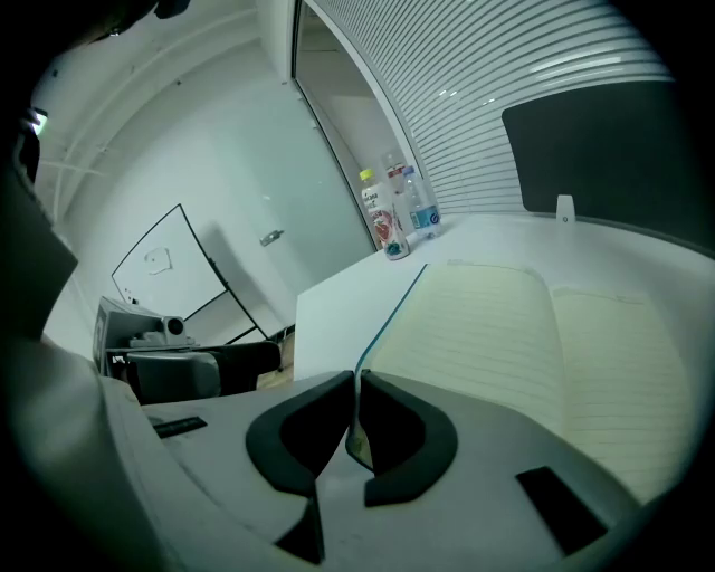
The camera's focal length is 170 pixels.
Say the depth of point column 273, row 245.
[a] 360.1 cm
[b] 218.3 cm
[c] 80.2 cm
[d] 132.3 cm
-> [d]
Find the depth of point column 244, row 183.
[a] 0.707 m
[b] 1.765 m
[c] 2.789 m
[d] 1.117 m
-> [d]
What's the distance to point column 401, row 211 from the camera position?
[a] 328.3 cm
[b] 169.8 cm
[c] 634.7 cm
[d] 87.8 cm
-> [b]
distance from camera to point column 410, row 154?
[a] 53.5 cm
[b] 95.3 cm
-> [a]
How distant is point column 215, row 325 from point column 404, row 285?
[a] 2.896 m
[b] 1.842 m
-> [b]
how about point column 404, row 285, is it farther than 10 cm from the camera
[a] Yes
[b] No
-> [a]
